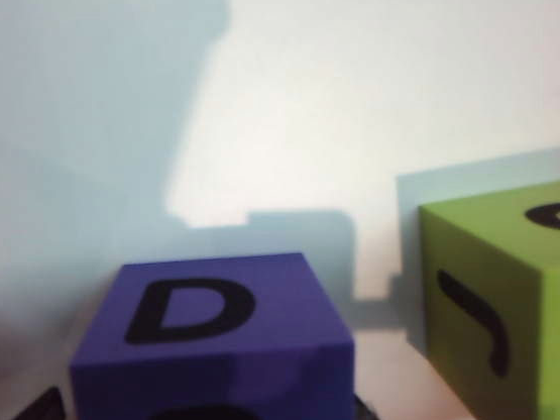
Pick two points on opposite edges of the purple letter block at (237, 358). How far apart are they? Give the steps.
Physical size ~ 5.0 cm
Endpoints: (74, 358), (353, 358)
Apparent size = 353 - 74 = 279 px
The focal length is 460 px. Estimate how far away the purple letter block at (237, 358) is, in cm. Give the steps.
Distance from the camera = focal length * physical size / apparent size = 460 * 5.0 / 279 = 8.2 cm
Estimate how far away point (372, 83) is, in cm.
11.8
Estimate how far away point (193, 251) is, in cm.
12.7
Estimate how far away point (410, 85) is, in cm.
11.9
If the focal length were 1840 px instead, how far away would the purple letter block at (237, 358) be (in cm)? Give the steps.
Distance from the camera = focal length * physical size / apparent size = 1840 * 5.0 / 279 = 33.0 cm
